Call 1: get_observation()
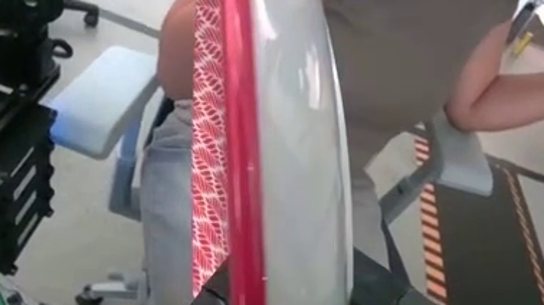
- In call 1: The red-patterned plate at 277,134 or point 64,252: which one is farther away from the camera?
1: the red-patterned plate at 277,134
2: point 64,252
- 2
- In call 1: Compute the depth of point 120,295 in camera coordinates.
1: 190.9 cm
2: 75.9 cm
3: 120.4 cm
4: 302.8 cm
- 3
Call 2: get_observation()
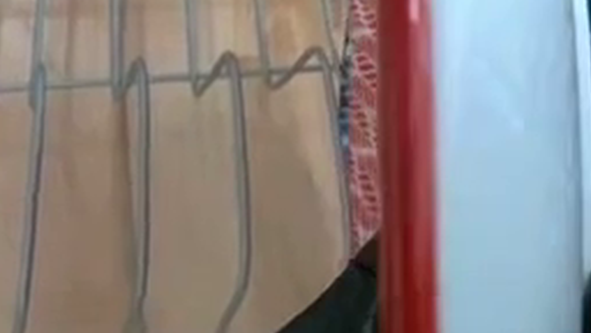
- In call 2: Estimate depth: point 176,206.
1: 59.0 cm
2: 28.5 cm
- 2
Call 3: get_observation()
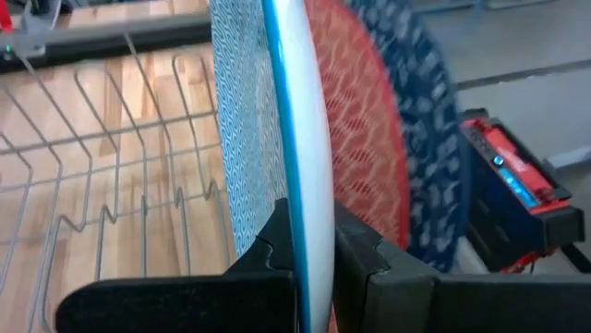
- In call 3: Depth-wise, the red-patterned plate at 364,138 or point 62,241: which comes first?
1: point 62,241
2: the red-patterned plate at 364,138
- 2
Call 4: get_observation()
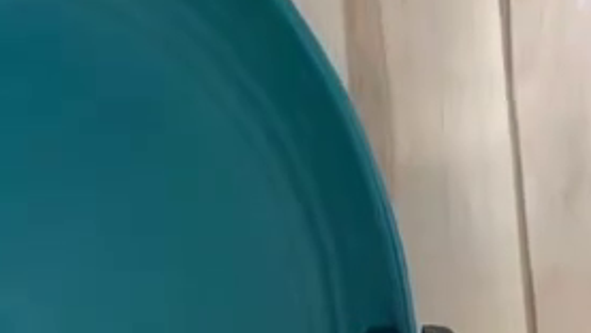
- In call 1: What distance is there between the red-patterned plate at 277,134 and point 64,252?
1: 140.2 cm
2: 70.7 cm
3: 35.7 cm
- 1
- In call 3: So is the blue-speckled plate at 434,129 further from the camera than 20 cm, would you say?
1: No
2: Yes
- 1
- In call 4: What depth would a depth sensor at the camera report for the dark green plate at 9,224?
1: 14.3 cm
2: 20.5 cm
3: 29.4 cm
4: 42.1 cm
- 1
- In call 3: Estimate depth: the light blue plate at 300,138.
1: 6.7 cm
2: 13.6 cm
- 1
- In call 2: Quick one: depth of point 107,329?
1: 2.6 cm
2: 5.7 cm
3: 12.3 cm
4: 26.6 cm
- 4
